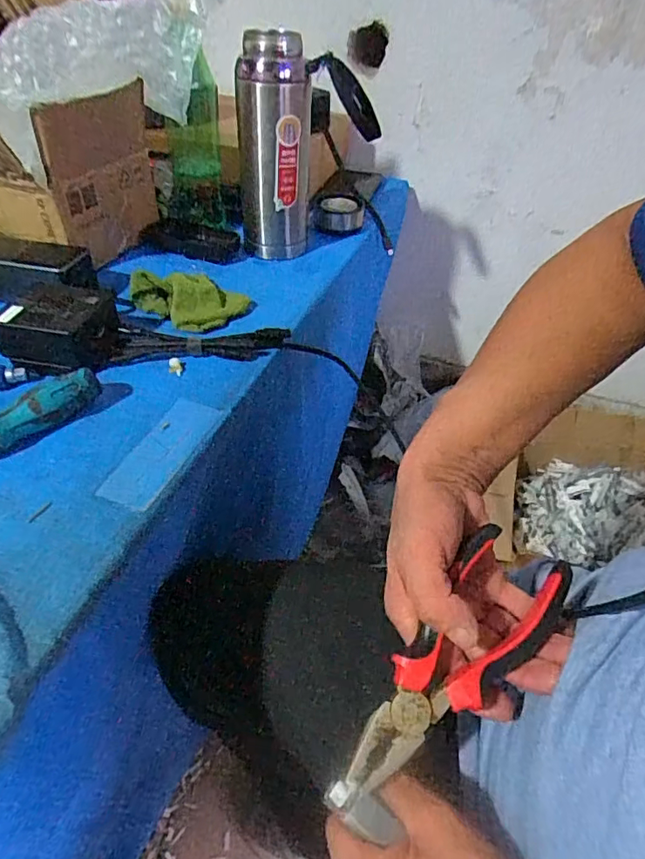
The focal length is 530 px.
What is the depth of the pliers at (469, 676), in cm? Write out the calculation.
Edges: (493, 543), (345, 777)
Real size across the view ≈ 15.2 cm
Size in pixels = √((493 - 345)² + (777 - 543)²) = 277 px
Depth = focal length × real size / size in pixels = 530 × 15.2 / 277 = 29.1 cm
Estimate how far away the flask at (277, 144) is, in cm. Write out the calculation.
Edges: (271, 28), (271, 260)
Real size across the view ≈ 26.4 cm
Size in pixels = 260 - 28 = 232 px
Depth = focal length × real size / size in pixels = 530 × 26.4 / 232 = 60.3 cm
